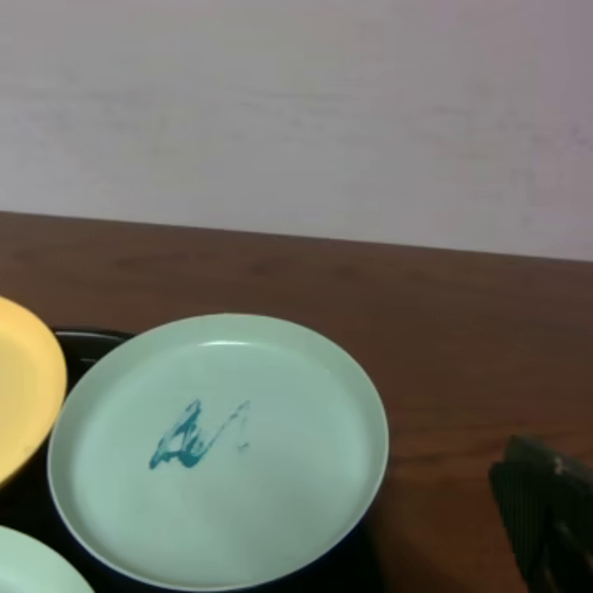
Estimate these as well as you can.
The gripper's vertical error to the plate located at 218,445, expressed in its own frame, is 14.6 cm down.
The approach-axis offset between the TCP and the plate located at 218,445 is 18.4 cm.
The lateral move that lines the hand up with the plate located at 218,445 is 0.2 cm left.
